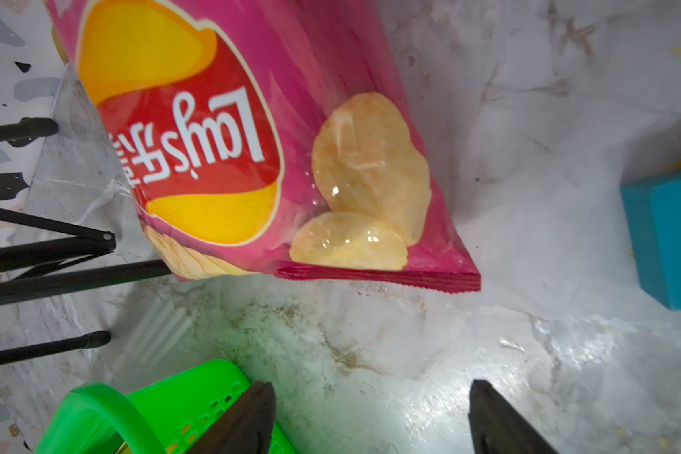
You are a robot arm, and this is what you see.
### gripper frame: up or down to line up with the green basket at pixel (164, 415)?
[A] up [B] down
[B] down

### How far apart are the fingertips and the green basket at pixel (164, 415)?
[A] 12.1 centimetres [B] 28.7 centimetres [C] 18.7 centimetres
[C] 18.7 centimetres

